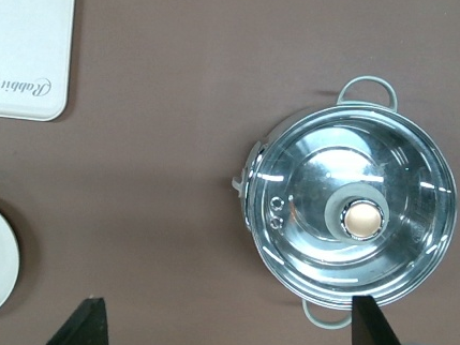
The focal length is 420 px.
gripper lateral delta to the pot at (347,193): Right: 11.0 cm.
gripper advance to level with the pot at (347,193): 27.7 cm.
